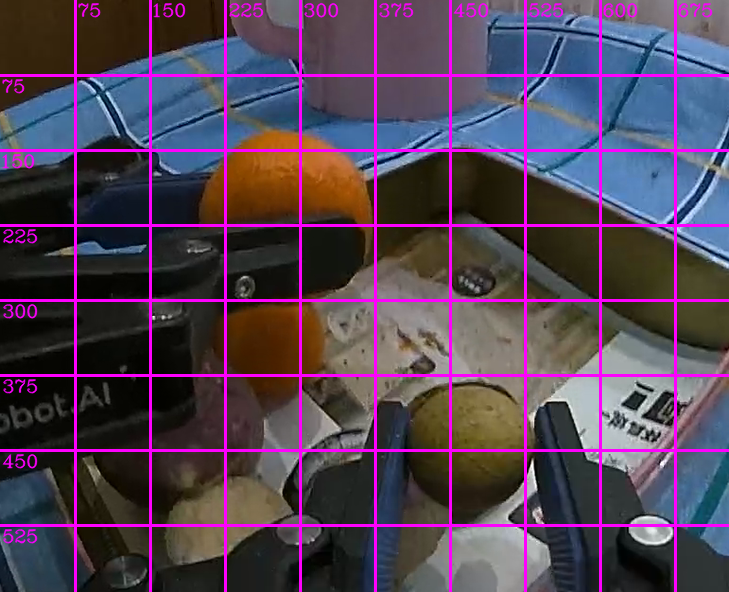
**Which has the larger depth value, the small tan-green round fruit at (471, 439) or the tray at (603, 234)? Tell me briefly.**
It's the tray.

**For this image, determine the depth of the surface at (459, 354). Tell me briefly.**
Approximately 20.8 centimetres.

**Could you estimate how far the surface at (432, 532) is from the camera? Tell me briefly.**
About 14.0 centimetres from the camera.

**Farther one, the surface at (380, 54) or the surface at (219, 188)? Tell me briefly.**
The surface at (380, 54) sits farther back.

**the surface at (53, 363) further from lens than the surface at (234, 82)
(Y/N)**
N

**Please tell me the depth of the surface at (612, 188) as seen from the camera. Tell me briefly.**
The camera is 29.4 centimetres from the surface at (612, 188).

